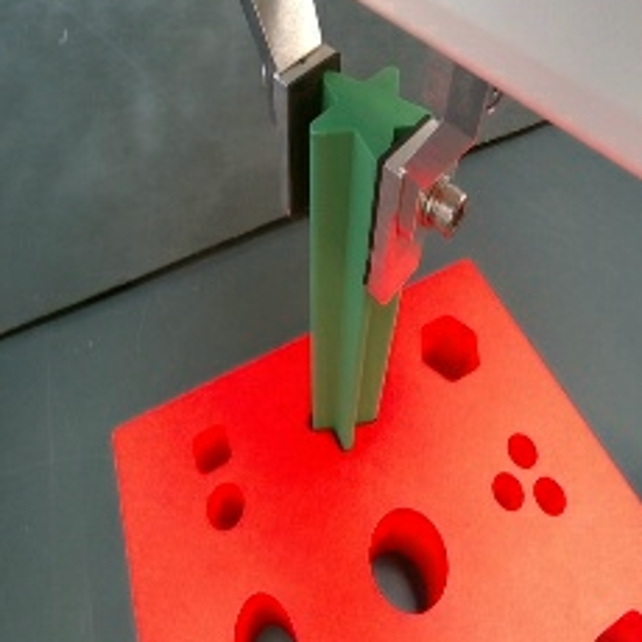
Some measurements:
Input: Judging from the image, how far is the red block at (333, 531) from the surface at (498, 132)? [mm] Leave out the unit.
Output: 344
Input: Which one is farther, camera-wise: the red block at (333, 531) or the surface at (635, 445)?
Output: surface at (635, 445)
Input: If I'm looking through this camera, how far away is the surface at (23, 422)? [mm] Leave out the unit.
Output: 288
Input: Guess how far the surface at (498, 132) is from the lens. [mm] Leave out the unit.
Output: 420
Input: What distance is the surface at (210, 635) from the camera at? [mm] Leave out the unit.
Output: 185
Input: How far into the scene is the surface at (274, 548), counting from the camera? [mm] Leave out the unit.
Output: 202
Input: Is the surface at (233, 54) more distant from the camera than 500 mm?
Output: No
